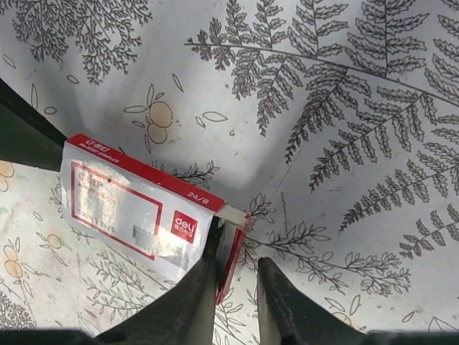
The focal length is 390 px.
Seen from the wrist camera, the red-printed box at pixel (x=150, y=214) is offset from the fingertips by 3 centimeters left.
